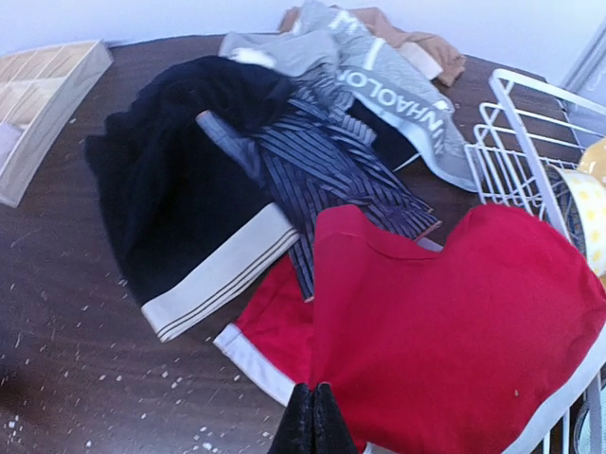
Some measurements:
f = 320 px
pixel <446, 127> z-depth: 294 millimeters
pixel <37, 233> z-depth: 282 millimeters
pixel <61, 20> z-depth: 356 millimeters
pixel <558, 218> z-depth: 161 millimeters
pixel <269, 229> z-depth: 239 millimeters
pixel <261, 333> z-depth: 245 millimeters
